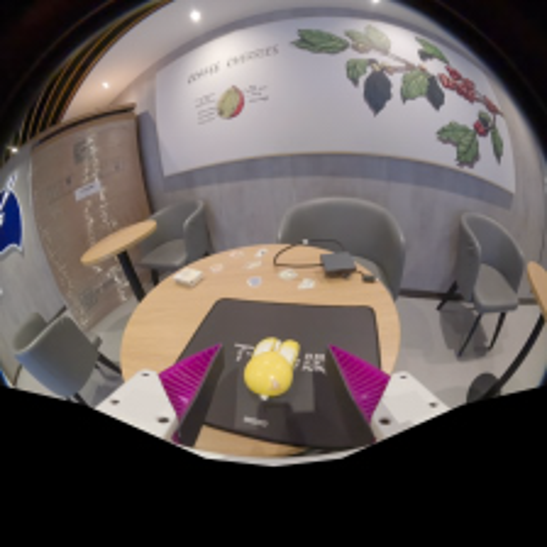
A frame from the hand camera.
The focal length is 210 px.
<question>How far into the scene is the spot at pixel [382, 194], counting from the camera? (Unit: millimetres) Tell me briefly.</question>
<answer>Looking through the camera, the spot at pixel [382, 194] is about 1163mm away.</answer>
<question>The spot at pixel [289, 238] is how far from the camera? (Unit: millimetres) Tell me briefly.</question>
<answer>The distance from the camera to the spot at pixel [289, 238] is 999mm.</answer>
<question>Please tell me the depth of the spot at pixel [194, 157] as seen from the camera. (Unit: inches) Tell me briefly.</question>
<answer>The distance between the lens and the spot at pixel [194, 157] is 57.1in.</answer>
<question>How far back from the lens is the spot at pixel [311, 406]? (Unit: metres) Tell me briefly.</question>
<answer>In camera coordinates, the spot at pixel [311, 406] has a depth of 0.216m.</answer>
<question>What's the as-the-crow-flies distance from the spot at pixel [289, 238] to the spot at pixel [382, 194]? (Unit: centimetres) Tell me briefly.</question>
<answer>The distance separating the spot at pixel [289, 238] and the spot at pixel [382, 194] is roughly 71.6cm.</answer>
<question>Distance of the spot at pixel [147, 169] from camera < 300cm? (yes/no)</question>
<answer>yes</answer>
